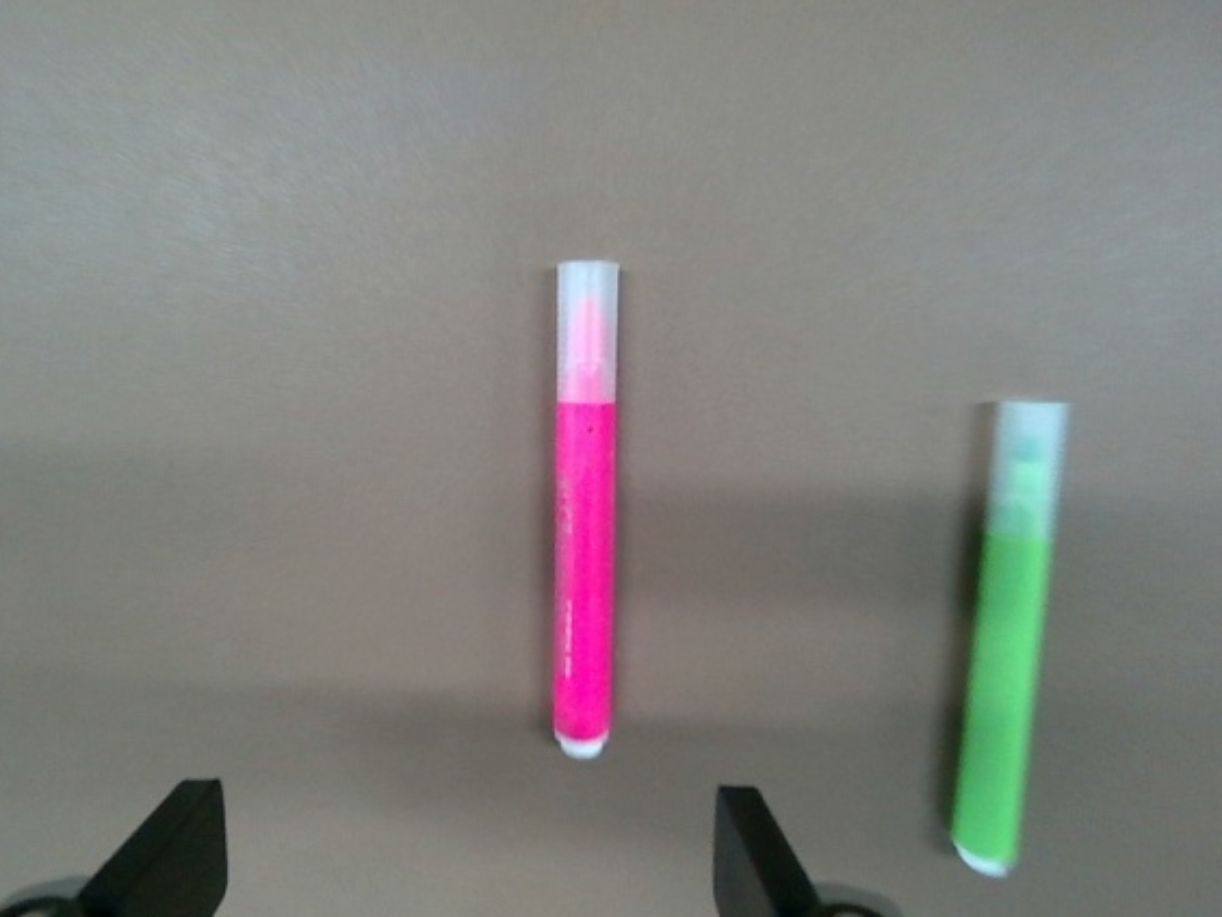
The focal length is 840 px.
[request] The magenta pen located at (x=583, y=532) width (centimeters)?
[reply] About 1.6 cm across.
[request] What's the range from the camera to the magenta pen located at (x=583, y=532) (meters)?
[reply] That's 0.219 m.
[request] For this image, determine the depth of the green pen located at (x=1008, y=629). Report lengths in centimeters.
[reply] Looks like 22.3 cm.
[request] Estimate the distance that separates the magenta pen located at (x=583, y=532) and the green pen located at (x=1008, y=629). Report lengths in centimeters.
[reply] Approximately 11.7 cm.
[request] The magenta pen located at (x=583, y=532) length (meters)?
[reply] Roughly 0.132 m at its longest.
